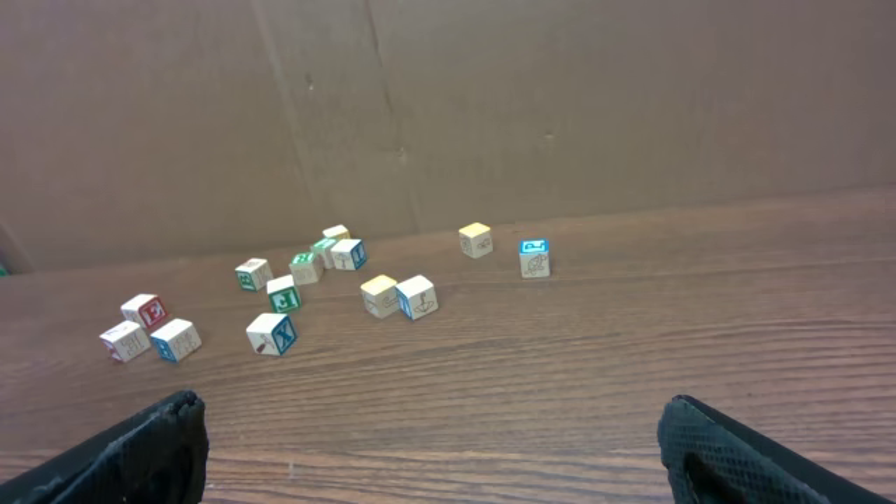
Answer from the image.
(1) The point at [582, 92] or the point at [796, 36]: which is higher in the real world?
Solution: The point at [796, 36].
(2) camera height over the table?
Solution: ~25.4 centimetres.
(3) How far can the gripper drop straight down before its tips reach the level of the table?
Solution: ~18.2 centimetres.
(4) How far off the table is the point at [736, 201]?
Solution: ~0.0 centimetres.
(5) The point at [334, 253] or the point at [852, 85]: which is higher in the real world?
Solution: The point at [852, 85].
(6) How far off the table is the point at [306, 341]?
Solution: ~0.0 centimetres.
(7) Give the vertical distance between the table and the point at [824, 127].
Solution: ~7.7 centimetres.
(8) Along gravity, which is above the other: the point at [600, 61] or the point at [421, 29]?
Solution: The point at [421, 29].
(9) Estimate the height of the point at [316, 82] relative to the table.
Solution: ~22.3 centimetres.
